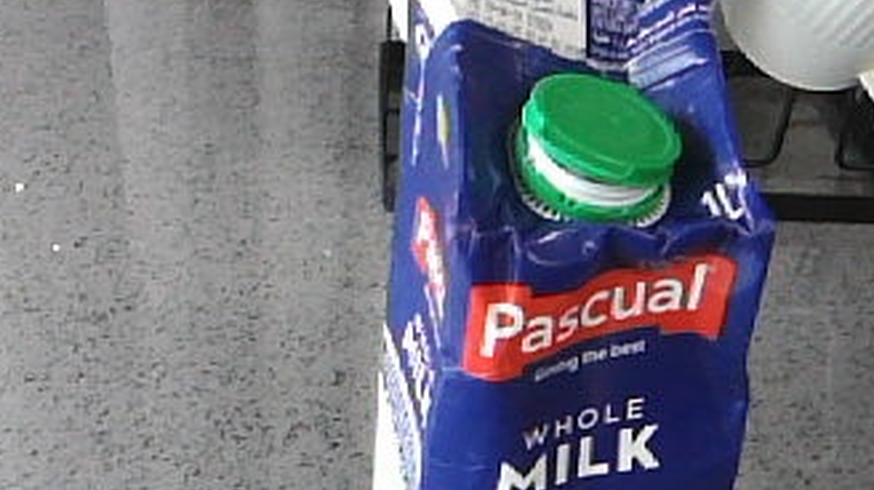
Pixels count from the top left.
Question: Ignore everything else; how wide is the green cap in inches?
Answer: about 1.1 inches

Question: Guess how far the green cap is from the lens. [inches]
Answer: about 9.4 inches

